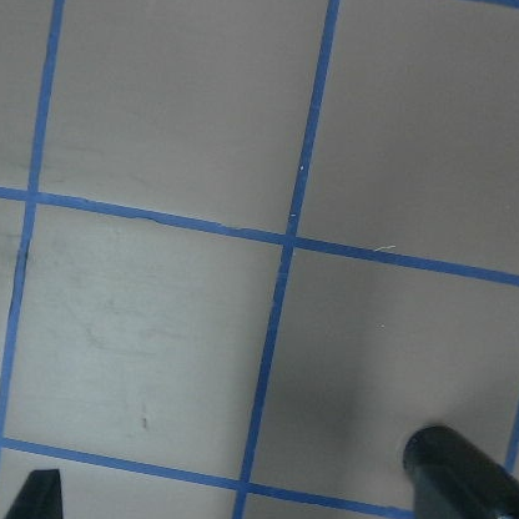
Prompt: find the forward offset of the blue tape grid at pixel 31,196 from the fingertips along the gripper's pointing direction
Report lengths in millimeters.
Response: Still 396 millimeters.

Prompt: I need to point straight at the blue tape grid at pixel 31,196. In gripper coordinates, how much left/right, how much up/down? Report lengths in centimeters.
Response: In the gripper frame, pointing the fingers straight at the blue tape grid at pixel 31,196 calls for a shift of 16 centimeters to the left and 9 centimeters up.

